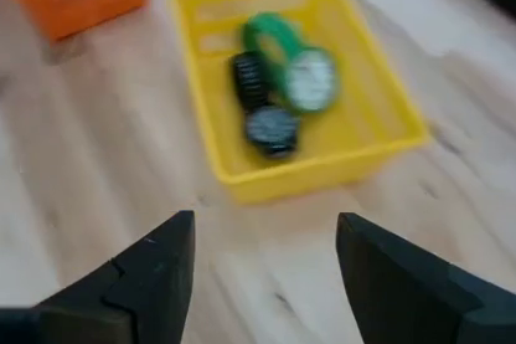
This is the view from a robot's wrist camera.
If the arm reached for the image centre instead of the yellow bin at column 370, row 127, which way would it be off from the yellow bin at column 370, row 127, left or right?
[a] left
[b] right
a
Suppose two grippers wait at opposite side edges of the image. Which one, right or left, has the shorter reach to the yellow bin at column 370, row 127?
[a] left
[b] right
b
